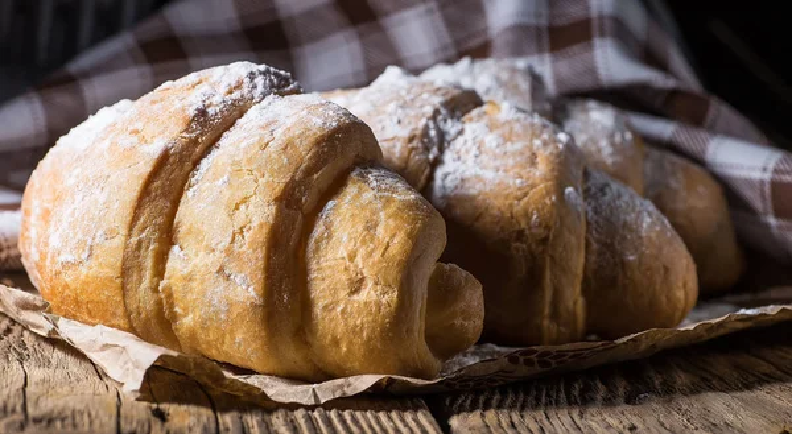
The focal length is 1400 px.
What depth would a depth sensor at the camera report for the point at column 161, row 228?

32 cm.

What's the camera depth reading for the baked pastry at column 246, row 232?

31 cm.

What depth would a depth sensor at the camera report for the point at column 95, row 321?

33 cm.

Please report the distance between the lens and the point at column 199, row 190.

32 cm.

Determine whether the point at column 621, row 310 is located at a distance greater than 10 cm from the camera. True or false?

True.

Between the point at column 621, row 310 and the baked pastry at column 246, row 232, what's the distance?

11 cm.

